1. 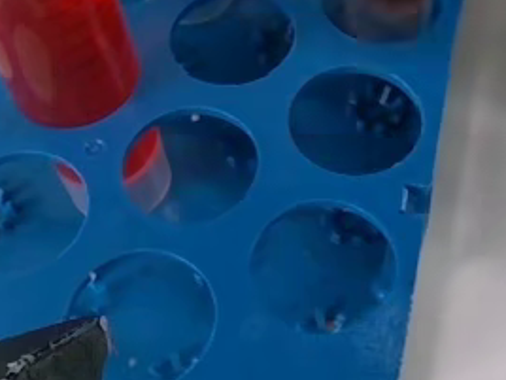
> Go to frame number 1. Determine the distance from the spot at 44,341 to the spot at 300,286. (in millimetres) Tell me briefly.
Roughly 88 mm in a straight line.
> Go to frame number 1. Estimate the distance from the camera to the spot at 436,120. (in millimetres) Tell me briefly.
It's roughly 160 mm from the lens.
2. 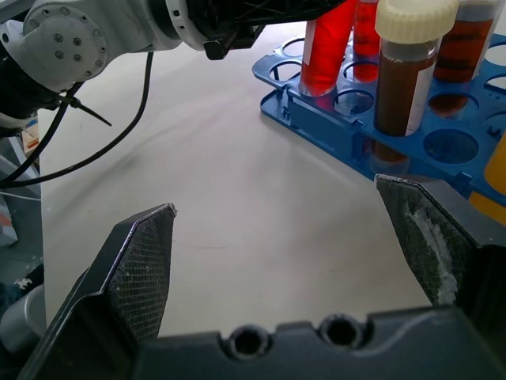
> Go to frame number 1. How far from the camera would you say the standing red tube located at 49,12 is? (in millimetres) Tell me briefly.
Maybe 138 mm.
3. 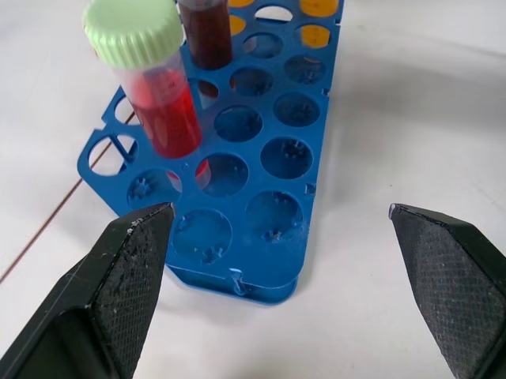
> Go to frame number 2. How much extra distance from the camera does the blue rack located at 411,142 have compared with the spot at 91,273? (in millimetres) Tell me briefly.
123 mm, approximately.
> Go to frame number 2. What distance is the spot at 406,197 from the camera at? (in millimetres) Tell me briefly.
It's 84 mm away.
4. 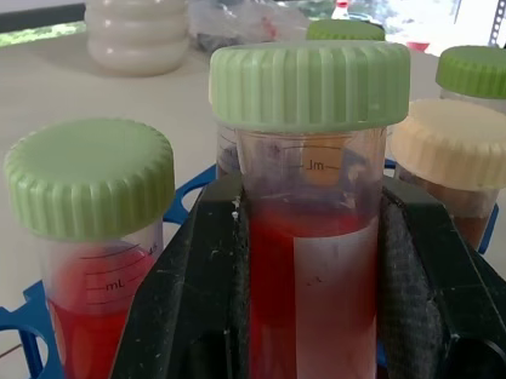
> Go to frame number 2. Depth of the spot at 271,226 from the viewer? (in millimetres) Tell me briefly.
Close to 229 mm.
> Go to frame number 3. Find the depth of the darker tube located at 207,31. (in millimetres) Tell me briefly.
Maybe 177 mm.
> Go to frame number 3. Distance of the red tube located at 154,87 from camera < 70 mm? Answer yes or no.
no
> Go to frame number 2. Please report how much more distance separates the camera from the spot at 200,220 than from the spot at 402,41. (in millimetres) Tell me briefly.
Looks like 94 mm.
